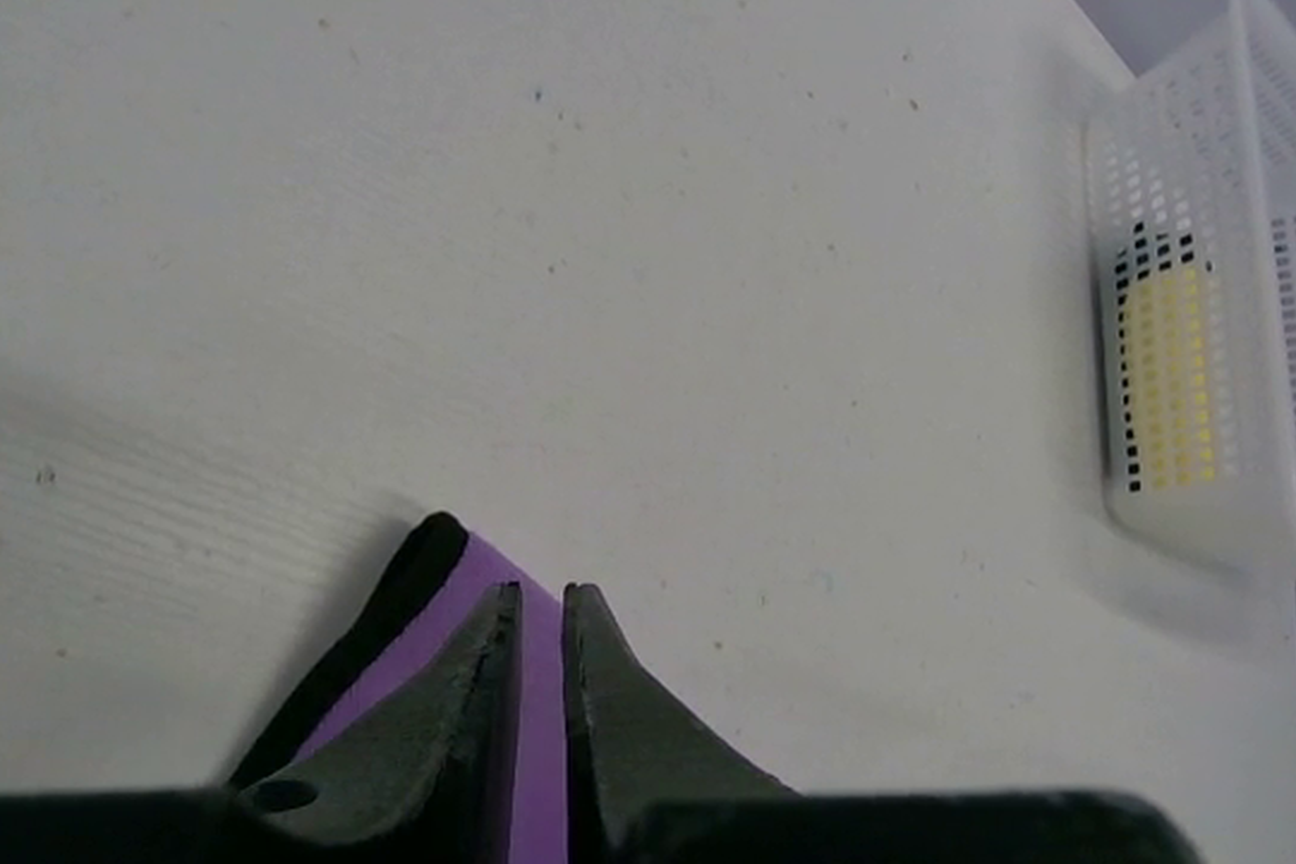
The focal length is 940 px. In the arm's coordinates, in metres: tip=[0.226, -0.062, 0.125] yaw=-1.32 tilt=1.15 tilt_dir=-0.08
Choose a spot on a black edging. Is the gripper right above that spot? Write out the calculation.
Black edging: at (430, 551)
Where the gripper would land: (286, 608)
Gap right in the picture ≈ 0.039 m
Gap up in the picture ≈ 0.016 m
Picture right, in the arm's axes = (cos(yaw), sin(yaw)) = (cos(-1.32), sin(-1.32)) = (0.248, -0.969)
Picture up, in the arm's axes = (-sin(yaw), cos(yaw)) = (0.969, 0.248)
Move = gap right × picture right + gap up × picture up = 0.039 × (0.248, -0.969) + 0.016 × (0.969, 0.248) = (0.025, -0.034) m
Goal = tip + move = (0.226, -0.062) + (0.025, -0.034) = (0.251, -0.096) m
Distance to move = √(0.025² + (-0.034)²) = 0.042 m
Lined up (within 0.02 m)? 0.042 ≥ 0.02, so no
